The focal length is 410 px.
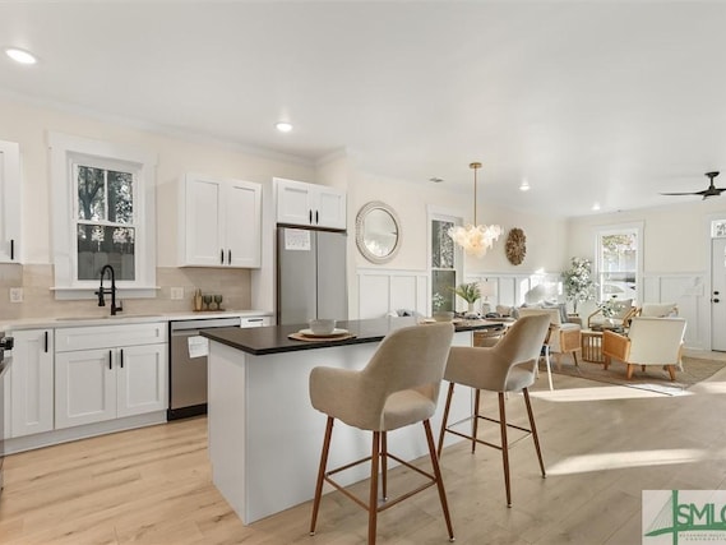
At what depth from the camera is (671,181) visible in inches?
229

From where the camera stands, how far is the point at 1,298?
3162 mm

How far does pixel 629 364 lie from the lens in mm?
5146

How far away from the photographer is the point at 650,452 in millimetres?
2890

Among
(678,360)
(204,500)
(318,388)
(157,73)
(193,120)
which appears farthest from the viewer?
(678,360)

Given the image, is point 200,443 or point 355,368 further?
point 200,443

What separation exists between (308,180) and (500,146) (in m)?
2.20

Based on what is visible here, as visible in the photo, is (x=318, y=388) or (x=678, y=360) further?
(x=678, y=360)

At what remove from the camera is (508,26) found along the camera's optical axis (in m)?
2.32

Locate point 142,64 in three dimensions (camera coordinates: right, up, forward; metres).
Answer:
(-1.48, 1.39, 2.76)

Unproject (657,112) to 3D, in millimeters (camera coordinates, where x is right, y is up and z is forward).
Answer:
(2509, 1359, 3495)

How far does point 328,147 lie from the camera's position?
443 centimetres

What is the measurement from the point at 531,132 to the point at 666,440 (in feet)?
9.33

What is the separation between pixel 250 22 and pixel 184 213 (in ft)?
6.50

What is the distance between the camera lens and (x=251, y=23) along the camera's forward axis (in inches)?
91.5

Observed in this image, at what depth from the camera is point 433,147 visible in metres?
4.47

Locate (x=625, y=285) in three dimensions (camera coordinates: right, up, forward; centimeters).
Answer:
(530, -26, 829)

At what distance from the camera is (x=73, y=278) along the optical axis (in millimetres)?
3454

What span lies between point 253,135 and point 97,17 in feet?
6.08

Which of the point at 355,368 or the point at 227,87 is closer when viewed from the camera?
the point at 355,368

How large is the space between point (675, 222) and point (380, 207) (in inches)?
226

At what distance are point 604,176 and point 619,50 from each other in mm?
3487

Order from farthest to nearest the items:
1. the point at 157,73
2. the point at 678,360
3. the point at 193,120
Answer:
the point at 678,360
the point at 193,120
the point at 157,73
